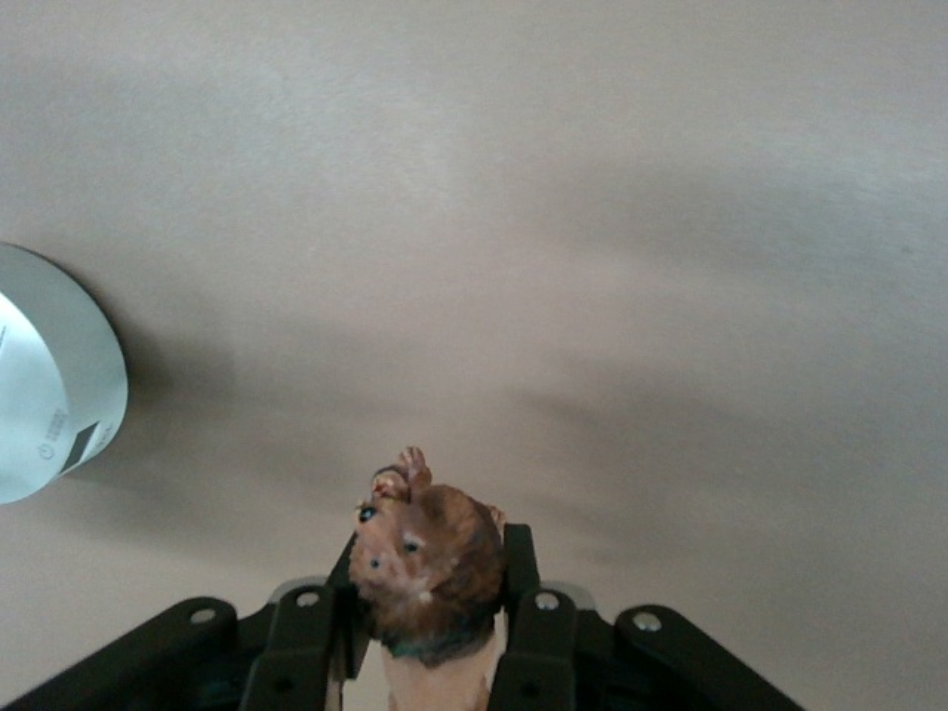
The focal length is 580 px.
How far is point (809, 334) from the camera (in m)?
0.234
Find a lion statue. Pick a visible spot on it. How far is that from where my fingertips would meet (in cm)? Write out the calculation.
Where the fingertips would meet: at (442, 578), depth: about 16.4 cm
Lion statue: at (428, 571), depth: about 11.1 cm
Ahead = object depth - fingertip depth = 11.1 - 16.4 = -5.3 cm
Right of the fingertips: about 0.1 cm
Down from the fingertips: about -2.2 cm
Distance = sqrt(ahead^2 + right^2 + down^2) = sqrt((-5.3)^2 + 0.1^2 + (-2.2)^2) = 5.7 cm
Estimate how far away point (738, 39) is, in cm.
20.5
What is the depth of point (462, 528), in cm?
12.1
